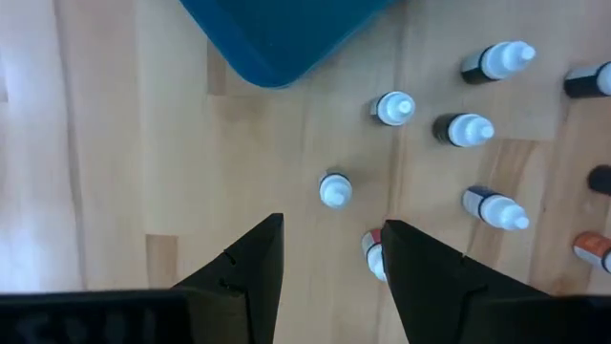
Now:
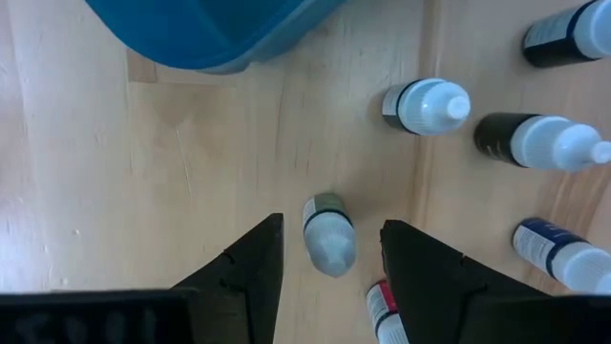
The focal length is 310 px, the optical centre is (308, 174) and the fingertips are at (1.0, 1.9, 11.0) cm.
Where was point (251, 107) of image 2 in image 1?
[285, 111]
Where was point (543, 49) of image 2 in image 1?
[470, 73]
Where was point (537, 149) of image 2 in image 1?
[460, 134]
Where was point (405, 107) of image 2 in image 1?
[380, 109]
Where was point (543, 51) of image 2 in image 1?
[470, 74]
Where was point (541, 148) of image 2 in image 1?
[461, 132]
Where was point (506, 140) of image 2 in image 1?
[446, 130]
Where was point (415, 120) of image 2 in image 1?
[386, 117]
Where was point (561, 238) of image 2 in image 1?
[488, 193]
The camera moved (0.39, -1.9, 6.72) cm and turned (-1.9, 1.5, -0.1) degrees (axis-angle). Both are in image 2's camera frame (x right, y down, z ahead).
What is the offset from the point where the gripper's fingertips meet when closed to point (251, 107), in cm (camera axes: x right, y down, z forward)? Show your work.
Match in image 1: (285, 111)
Lens distortion: small
With the camera's turn undone = (285, 111) rotated by (1.9, -1.5, 0.1) degrees = (277, 100)
Disparity in x = 277 - 251 = 26 px
Pixels from centre = 277 - 308 = -31 px
Depth = (focal length * move right - pixels from centre * move ahead) / disparity = (310 * 0.39 - (-31) * 6.72) / 26 = (120.9 - (-208.32)) / 26 = 329.22 / 26 = 12.7 cm
Right of the camera = (x - centre x) * depth / focal length = (251 - 308) * 12.7 / 310 = -2.3 cm
Down from the camera = (y - centre y) * depth / focal length = (107 - 174) * 12.7 / 310 = -2.7 cm
From the fingertips = (right, down, depth) - fingertips = (-2.3, -2.7, 12.7) - (1.0, 1.9, 11.0) = (-3.3, -4.6, 1.7) cm
Between the fingers? no
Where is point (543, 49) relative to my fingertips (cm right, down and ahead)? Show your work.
Match in image 1: (470, 73)
Lens distortion: small
With the camera's turn undone = (470, 73) rotated by (1.9, -1.5, 0.1) degrees = (462, 63)
Disparity in x = 462 - 543 = -81 px
Pixels from centre = 462 - 308 = 154 px
Depth = (focal length * move right - pixels from centre * move ahead) / disparity = (310 * 0.39 - 154 * 6.72) / (-81) = (120.9 - 1034.88) / (-81) = -913.98 / (-81) = 11.3 cm
Right of the camera = (x - centre x) * depth / focal length = (543 - 308) * 11.3 / 310 = 8.6 cm
Down from the camera = (y - centre y) * depth / focal length = (49 - 174) * 11.3 / 310 = -4.6 cm
From the fingertips = (right, down, depth) - fingertips = (8.6, -4.6, 11.3) - (1.0, 1.9, 11.0) = (7.6, -6.5, 0.3) cm
Between the fingers? no
